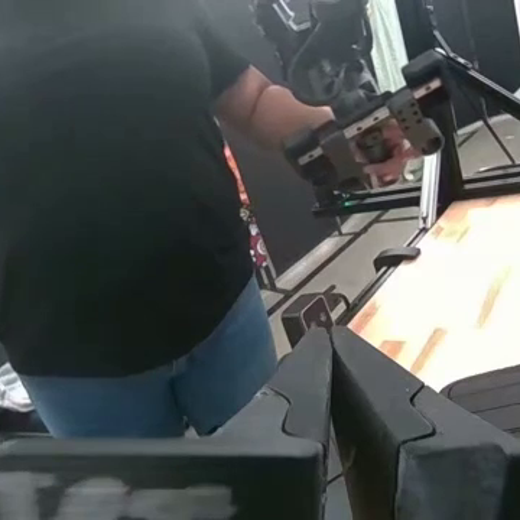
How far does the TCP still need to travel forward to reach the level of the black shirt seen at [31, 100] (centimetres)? 32.0 cm
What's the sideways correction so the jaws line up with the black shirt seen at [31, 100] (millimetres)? left by 226 mm
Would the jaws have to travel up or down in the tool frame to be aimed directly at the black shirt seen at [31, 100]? up
